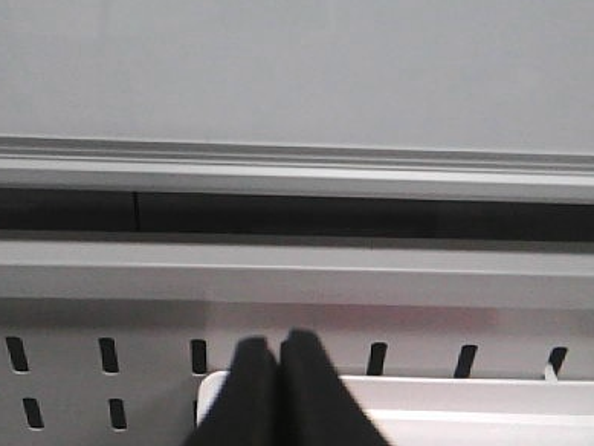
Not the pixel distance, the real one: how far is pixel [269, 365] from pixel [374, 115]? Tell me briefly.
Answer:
Roughly 18.0 centimeters in a straight line.
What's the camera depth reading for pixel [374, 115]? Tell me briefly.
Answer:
26.9 centimeters from the camera.
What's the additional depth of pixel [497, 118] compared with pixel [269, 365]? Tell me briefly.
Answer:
It's 17.9 centimeters farther away.
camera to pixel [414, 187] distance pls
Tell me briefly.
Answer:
Close to 28.0 centimeters.
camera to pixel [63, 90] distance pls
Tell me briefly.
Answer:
The camera is 25.4 centimeters from pixel [63, 90].
